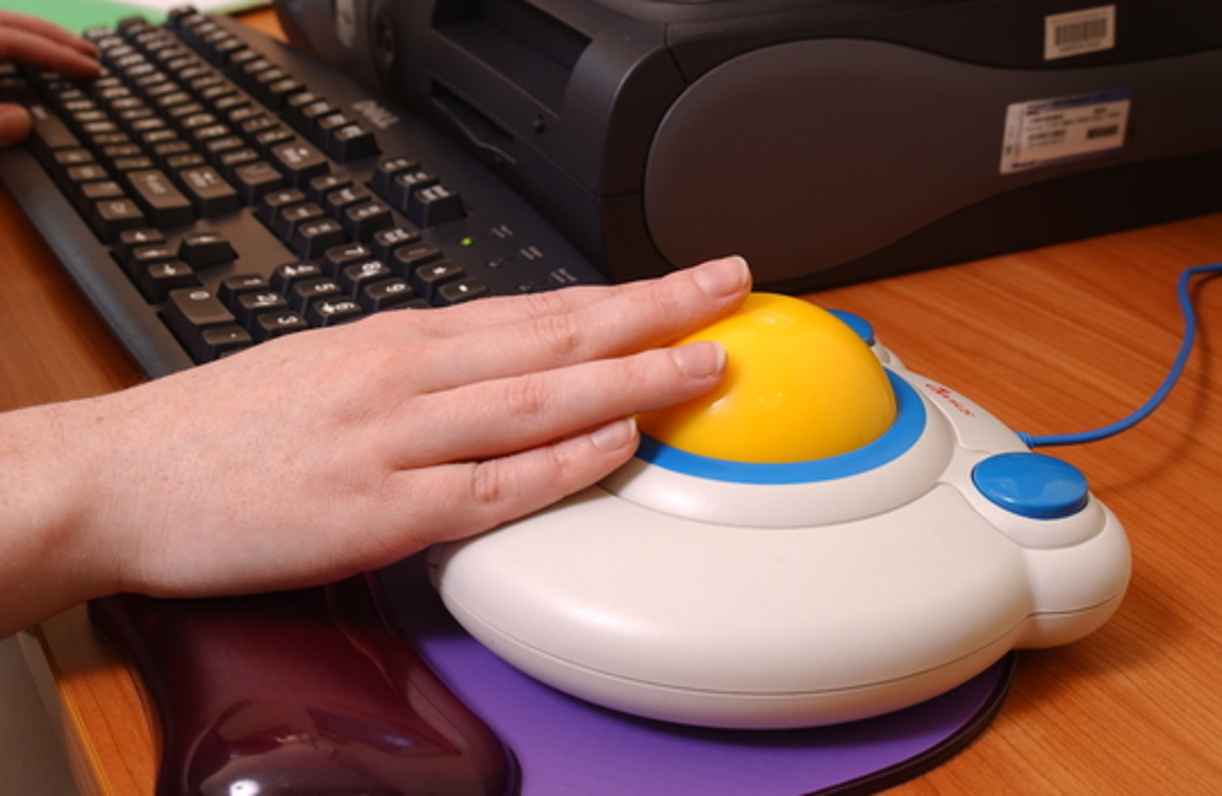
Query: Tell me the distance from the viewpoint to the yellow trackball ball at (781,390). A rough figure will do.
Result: 49 centimetres
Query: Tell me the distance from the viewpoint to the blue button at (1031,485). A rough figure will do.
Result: 48 centimetres
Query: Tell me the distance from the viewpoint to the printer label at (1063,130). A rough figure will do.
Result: 69 centimetres
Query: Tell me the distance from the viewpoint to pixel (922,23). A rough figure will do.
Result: 65 centimetres
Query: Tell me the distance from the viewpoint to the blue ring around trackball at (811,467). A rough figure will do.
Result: 48 centimetres
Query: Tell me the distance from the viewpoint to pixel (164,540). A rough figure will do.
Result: 49 centimetres
